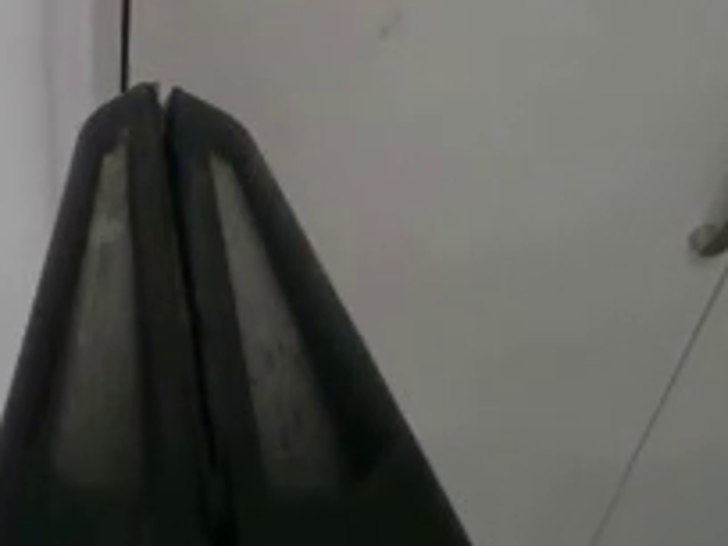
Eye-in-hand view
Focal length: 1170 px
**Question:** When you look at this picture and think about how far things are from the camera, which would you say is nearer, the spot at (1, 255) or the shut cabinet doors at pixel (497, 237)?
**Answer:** shut cabinet doors at pixel (497, 237)

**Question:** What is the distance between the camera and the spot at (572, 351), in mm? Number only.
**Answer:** 591

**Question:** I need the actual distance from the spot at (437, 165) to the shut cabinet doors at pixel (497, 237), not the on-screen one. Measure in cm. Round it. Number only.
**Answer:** 6

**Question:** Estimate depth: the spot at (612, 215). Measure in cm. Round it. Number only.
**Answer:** 53

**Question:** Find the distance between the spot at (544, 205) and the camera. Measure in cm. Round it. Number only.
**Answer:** 51

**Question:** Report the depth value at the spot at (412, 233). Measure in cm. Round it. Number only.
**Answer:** 50

